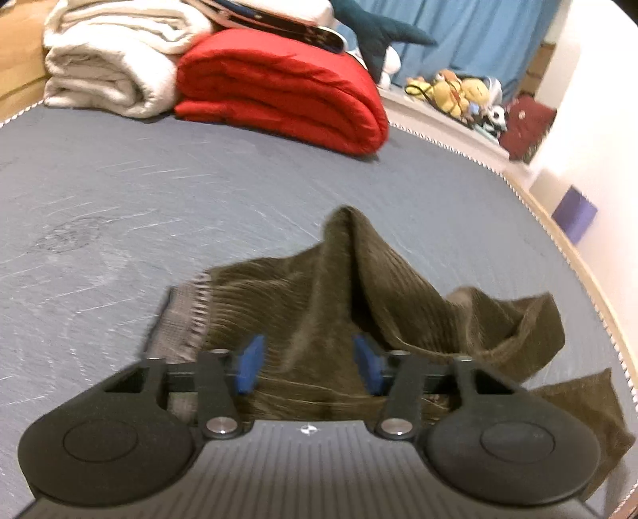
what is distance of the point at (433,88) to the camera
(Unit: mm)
1249
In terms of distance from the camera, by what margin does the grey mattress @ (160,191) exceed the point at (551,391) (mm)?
165
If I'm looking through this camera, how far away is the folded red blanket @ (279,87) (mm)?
632
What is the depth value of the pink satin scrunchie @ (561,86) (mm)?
Not in the image
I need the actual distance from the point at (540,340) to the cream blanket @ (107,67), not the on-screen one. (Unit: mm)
1149
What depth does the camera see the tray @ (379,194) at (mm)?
Not in frame
